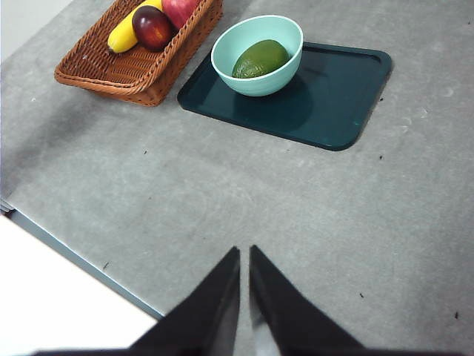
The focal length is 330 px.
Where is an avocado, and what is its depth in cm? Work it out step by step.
Pixel: (261, 58)
Opposite edges: (232, 73), (283, 47)
Span in pixels = sqrt((283 - 232)^2 + (73 - 47)^2) = 57 px
Actual span ≈ 7.4 cm
Depth = focal length * actual span / span in pixels = 330 * 7.4 / 57 = 42.8 cm
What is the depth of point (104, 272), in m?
0.38
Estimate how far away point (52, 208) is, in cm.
44.6
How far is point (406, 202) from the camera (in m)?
0.33
